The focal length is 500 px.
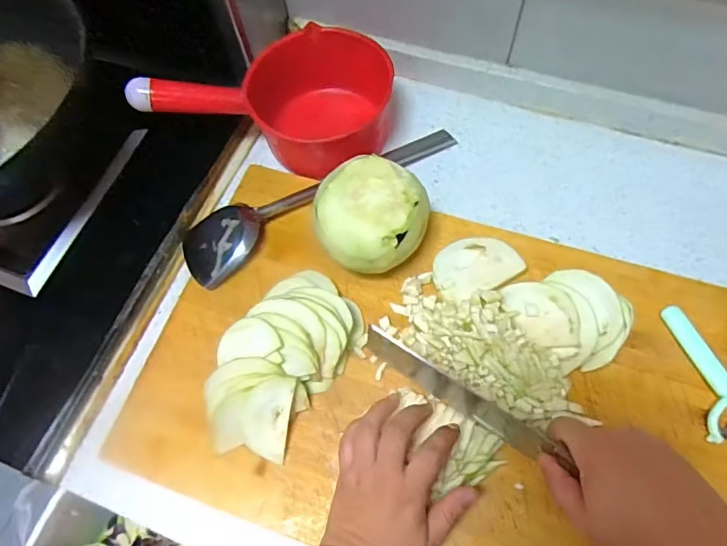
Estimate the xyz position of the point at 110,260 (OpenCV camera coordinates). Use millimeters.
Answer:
(-302, -15, 592)

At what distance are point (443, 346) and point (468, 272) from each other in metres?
0.09

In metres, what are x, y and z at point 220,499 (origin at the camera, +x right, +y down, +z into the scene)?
(-0.128, 0.202, 0.443)

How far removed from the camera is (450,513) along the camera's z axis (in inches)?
15.17

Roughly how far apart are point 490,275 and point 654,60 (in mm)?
321

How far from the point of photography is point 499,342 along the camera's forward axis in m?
0.45

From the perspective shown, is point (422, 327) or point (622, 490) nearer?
point (622, 490)

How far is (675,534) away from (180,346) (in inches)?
16.92

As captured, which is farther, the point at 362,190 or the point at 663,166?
the point at 663,166

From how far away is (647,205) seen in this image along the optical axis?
57.0cm

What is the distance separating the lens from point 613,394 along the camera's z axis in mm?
456

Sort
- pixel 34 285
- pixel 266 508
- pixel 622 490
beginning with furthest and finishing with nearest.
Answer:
pixel 34 285
pixel 266 508
pixel 622 490

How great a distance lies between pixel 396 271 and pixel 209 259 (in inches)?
7.83

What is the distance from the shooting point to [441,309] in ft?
1.58

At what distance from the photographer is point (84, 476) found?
0.47m

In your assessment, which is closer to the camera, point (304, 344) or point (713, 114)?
point (304, 344)

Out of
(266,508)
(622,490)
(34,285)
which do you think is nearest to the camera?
(622,490)

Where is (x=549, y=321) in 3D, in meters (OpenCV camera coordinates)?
(0.176, 0.046, 0.470)

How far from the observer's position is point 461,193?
0.59 meters

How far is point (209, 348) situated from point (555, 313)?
340 millimetres

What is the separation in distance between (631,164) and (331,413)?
1.494 feet

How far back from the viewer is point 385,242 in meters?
0.45

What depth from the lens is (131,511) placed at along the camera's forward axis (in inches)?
17.95
